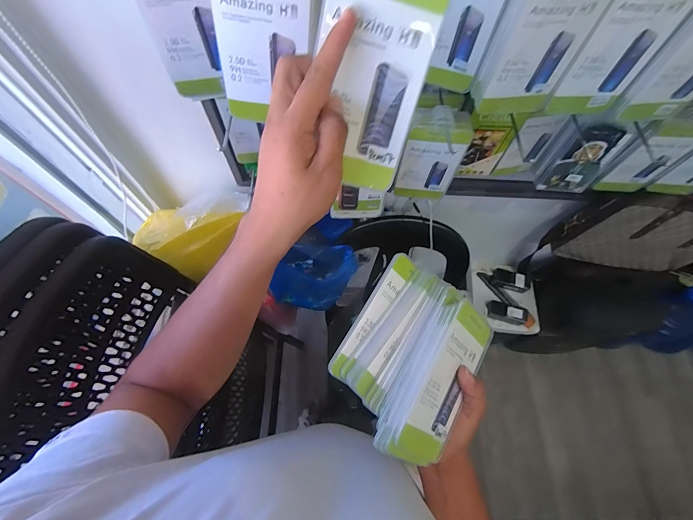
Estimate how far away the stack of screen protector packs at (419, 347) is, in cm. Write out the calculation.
Opposite edges: (466, 297), (374, 447)
Actual size ≈ 19.3 cm
Size in pixels = √((466 - 374)² + (447 - 297)²) = 176 px
Focal length ≈ 330 px
Distance from the camera = focal length × actual size / size in pixels = 330 × 19.3 / 176 = 36.2 cm
